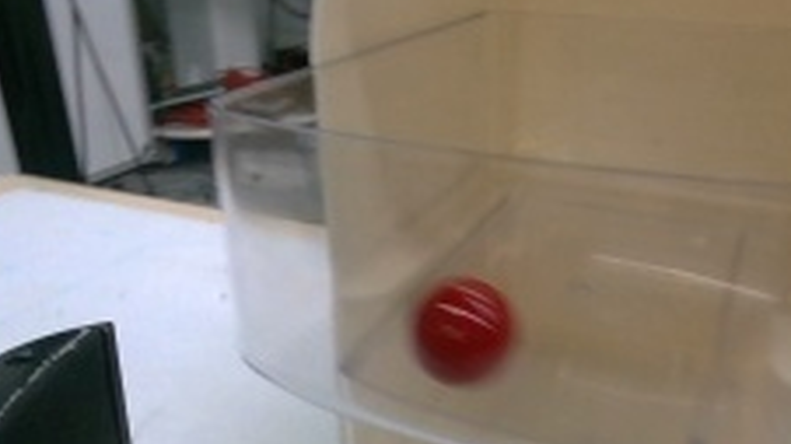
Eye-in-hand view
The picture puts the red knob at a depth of 118mm.
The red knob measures 15mm across.
